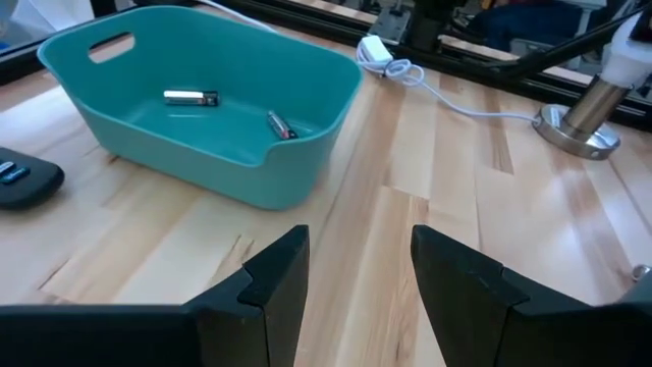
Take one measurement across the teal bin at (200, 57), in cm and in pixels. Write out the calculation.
Actual size ≈ 20.2 cm
Opposite edges: (49, 39), (333, 143)
Size in pixels = √((333 - 49)² + (143 - 39)²) = 302 px
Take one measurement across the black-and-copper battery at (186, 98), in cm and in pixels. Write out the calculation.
Actual size ≈ 4.9 cm
Opposite edges: (165, 98), (218, 98)
Size in pixels = 218 - 165 = 53 px
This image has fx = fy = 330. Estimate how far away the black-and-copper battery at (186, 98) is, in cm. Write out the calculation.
Depth = focal length · actual size / size in pixels = 330 · 4.9 / 53 = 30.5 cm
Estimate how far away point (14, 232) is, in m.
0.20
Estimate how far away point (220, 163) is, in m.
0.21
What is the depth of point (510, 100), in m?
0.47
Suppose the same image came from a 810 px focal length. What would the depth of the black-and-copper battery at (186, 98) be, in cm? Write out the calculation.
Depth = focal length · actual size / size in pixels = 810 · 4.9 / 53 = 74.9 cm
